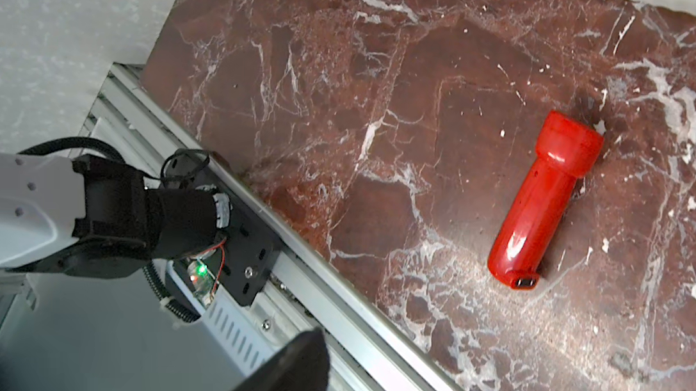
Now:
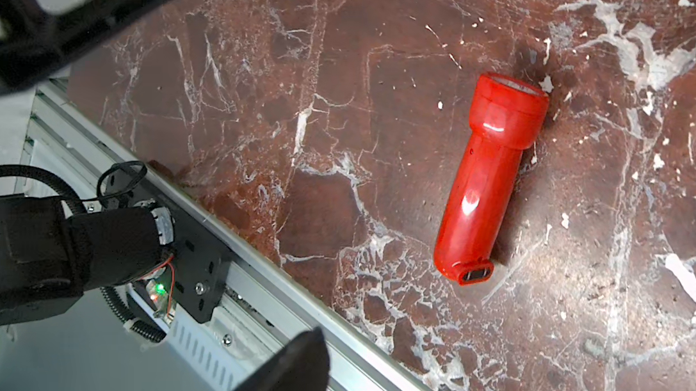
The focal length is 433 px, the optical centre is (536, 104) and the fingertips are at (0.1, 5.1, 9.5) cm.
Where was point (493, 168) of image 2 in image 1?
[551, 191]
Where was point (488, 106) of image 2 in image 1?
[556, 137]
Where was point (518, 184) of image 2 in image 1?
[567, 209]
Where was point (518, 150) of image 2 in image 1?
[574, 179]
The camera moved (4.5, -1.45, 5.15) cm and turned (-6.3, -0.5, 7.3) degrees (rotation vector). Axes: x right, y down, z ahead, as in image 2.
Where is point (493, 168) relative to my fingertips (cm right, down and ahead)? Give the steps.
In image 1: (551, 191)
Lens distortion: small
Corrected for the turn = (551, 191) rotated by (6.3, 0.5, -7.3) degrees = (562, 140)
Disparity in x = 562 − 493 = 69 px
Pixels from centre = 562 − 536 = 26 px
Depth = (focal length × move right − pixels from centre × move ahead) / disparity = (433 × 4.5 − 26 × 5.15) / 69 = (1948.5 − 133.9) / 69 = 1814.6 / 69 = 26.3 cm
Right of the camera ≈ -2.6 cm
Down from the camera ≈ 3.6 cm
From the fingertips = (right, down, depth) − fingertips = (-2.6, 3.6, 26.3) − (0.1, 5.1, 9.5) = (-2.7, -1.5, 16.8) cm
Would the fingertips close on that exact spot? no
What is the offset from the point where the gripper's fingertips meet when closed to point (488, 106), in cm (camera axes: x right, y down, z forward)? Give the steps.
In image 1: (556, 137)
Lens distortion: small
Corrected for the turn = (556, 137) rotated by (6.3, 0.5, -7.3) degrees = (561, 86)
Disparity in x = 561 − 488 = 73 px
Pixels from centre = 561 − 536 = 25 px
Depth = (focal length × move right − pixels from centre × move ahead) / disparity = (433 × 4.5 − 25 × 5.15) / 73 = (1948.5 − 128.75) / 73 = 1819.75 / 73 = 24.9 cm
Right of the camera = (x − centre x) × depth / focal length = (488 − 536) × 24.9 / 433 = -2.8 cm
Down from the camera = (y − centre y) × depth / focal length = (106 − 104) × 24.9 / 433 = 0.1 cm
From the fingertips = (right, down, depth) − fingertips = (-2.8, 0.1, 24.9) − (0.1, 5.1, 9.5) = (-2.9, -5.0, 15.4) cm
Would the fingertips close on that exact spot? no
